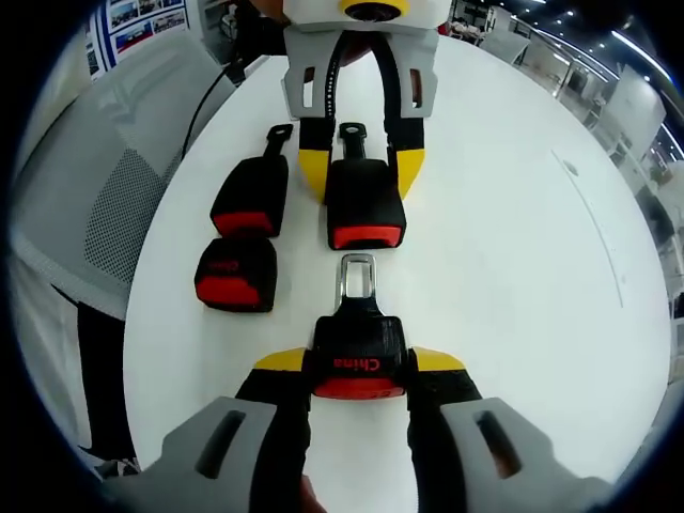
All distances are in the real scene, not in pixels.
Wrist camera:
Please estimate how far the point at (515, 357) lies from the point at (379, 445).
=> 116 millimetres.
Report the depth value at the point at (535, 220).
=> 188 millimetres.
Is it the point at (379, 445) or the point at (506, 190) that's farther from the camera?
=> The point at (506, 190).
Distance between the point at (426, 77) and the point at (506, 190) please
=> 163 millimetres.
